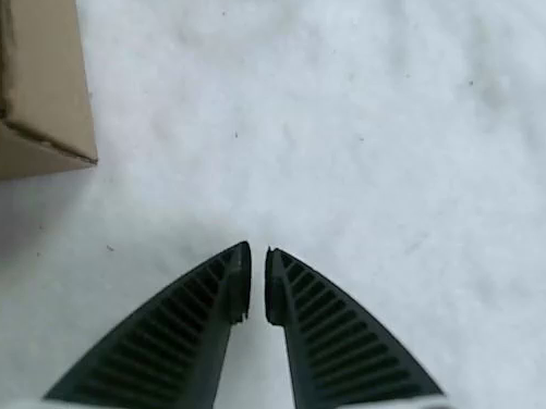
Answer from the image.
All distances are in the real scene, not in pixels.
Prompt: How far apart, point to point, are the spot at pixel (229, 98) and the spot at pixel (196, 286)? Tell me briefly.
Response: Around 9.4 cm.

Prompt: Compare the spot at pixel (295, 299) with the spot at pixel (150, 49): which one is closer to the camera? Answer in a sentence.
Response: The spot at pixel (295, 299) is nearer.

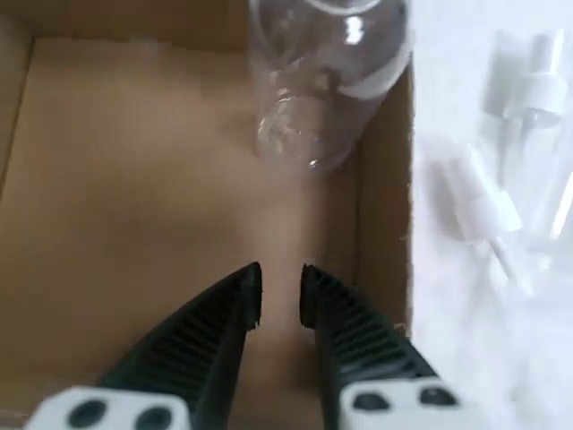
Prompt: How far apart, point to point, are the spot at pixel (208, 200) and the spot at pixel (105, 119)? Tell me briefly.
Response: Around 5.8 cm.

Prompt: Compare the spot at pixel (166, 345) with the spot at pixel (498, 279): which one is closer to the camera? Answer in a sentence.
Response: The spot at pixel (166, 345) is nearer.

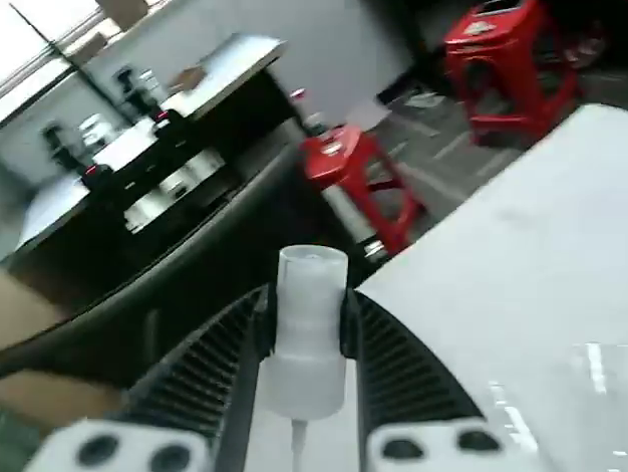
Prompt: How far apart, point to point, are the spot at pixel (573, 365) and the spot at pixel (588, 321)? Tell me briefly.
Response: Around 4.2 cm.

Prompt: Compare the spot at pixel (305, 41) with the spot at pixel (588, 321): which one is closer to the camera? Answer in a sentence.
Response: The spot at pixel (588, 321) is nearer.

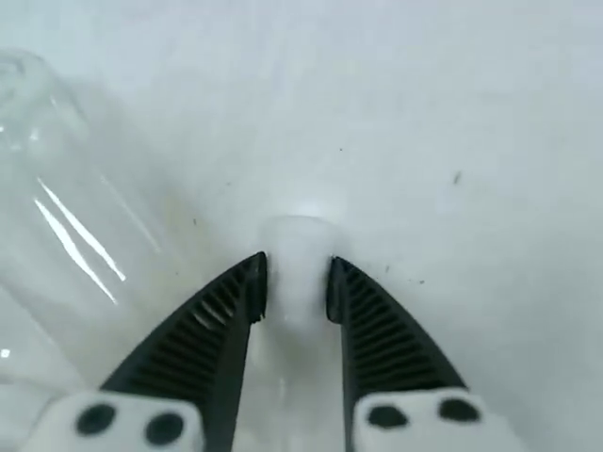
Prompt: How far apart, point to point, are the spot at pixel (85, 312) and the spot at pixel (474, 262)? Tell me briefly.
Response: Around 13.3 cm.

